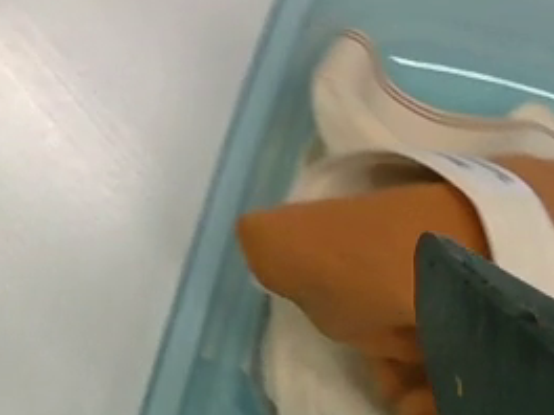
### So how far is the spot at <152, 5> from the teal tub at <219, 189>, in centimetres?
approx. 13.1 cm

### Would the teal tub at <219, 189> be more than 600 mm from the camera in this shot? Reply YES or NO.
NO

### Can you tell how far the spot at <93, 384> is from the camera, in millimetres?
approx. 359 mm

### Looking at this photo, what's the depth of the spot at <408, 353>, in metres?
approx. 0.270 m

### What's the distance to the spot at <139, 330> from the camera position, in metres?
approx. 0.367 m

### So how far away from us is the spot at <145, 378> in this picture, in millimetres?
approx. 363 mm

